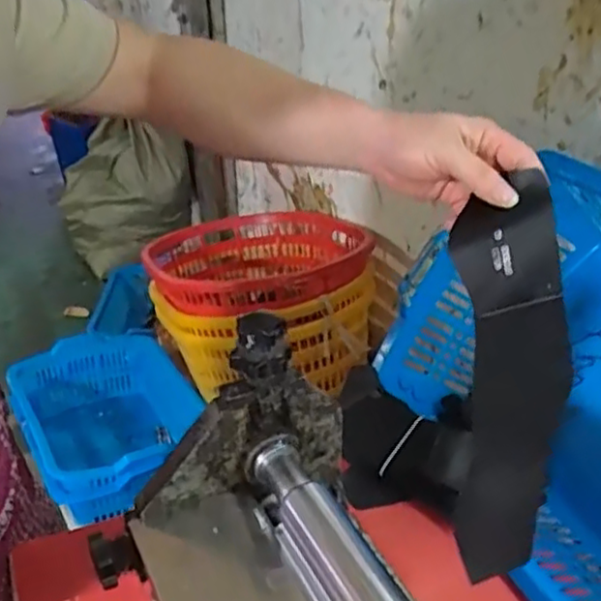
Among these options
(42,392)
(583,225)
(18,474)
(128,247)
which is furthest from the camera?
(128,247)

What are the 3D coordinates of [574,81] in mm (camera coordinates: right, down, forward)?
(360, -287, 923)

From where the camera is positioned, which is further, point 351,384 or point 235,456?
point 351,384

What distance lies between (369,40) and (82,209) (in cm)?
177.2

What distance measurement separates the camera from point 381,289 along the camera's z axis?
1.493 metres

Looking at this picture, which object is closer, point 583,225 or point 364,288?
point 583,225

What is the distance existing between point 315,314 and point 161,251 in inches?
26.86

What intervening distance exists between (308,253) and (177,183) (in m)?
0.929

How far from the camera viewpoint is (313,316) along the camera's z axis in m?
1.342

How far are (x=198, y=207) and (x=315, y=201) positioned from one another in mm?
843

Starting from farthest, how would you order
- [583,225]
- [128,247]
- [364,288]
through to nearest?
1. [128,247]
2. [364,288]
3. [583,225]

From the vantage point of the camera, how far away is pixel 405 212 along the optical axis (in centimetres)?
154.2

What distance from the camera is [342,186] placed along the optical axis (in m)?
1.645

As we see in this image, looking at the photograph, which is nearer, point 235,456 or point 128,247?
point 235,456

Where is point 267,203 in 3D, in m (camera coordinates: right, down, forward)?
(-0.086, -0.253, 1.816)

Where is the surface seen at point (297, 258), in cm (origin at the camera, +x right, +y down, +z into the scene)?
(-0.8, -10.8, 180.5)

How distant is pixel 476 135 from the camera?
523 mm

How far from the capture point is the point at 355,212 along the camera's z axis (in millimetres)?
1642

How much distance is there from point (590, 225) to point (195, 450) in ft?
2.097

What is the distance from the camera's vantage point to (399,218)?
5.077 ft

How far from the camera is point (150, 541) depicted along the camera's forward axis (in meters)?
0.523

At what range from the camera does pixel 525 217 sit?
0.505 m

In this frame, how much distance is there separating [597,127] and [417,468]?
497 millimetres
